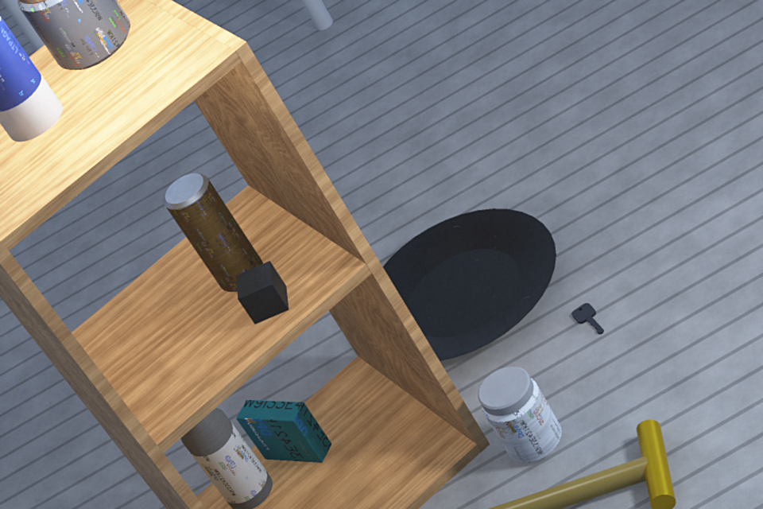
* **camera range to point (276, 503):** 2.28 metres
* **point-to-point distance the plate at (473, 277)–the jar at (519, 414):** 0.35 metres
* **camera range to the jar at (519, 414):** 2.12 metres
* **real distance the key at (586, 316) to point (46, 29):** 0.74 metres
